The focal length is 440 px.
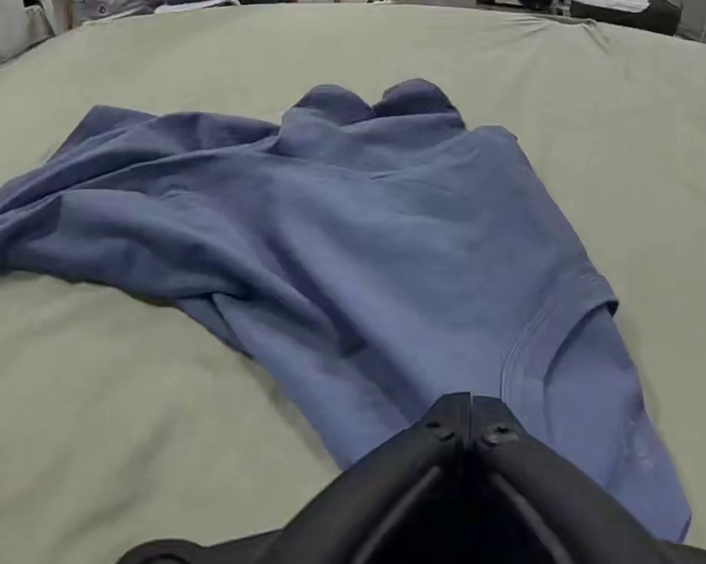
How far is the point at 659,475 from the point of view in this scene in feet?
0.45

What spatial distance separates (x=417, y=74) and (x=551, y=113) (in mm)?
180

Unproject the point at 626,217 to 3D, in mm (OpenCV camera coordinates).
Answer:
(191, -41, 264)

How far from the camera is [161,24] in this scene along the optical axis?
2.927ft

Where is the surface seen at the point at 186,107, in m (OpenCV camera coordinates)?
(-0.204, -0.190, 0.470)

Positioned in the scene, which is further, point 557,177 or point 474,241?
point 557,177

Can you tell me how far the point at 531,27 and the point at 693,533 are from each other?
0.81 m

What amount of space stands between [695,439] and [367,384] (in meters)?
0.16

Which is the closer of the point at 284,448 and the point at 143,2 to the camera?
the point at 284,448

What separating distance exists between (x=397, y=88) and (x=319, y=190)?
6.96 inches

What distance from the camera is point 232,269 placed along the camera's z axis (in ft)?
0.77

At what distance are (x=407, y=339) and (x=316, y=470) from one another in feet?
0.23

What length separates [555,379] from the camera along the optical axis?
0.566ft

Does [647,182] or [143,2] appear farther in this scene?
[143,2]

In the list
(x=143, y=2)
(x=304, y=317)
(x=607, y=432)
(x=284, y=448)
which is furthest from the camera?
(x=143, y=2)

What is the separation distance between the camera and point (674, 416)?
165 millimetres

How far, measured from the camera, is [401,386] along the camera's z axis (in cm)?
18.5

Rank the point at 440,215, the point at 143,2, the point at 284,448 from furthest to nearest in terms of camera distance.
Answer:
1. the point at 143,2
2. the point at 440,215
3. the point at 284,448

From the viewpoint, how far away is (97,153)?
32.2cm

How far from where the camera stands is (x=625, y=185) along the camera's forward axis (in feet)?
0.95

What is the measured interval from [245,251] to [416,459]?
183 mm

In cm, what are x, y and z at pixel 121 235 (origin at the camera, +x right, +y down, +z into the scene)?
(-14.8, -2.3, 25.8)

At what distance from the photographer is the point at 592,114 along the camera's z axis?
1.253 feet
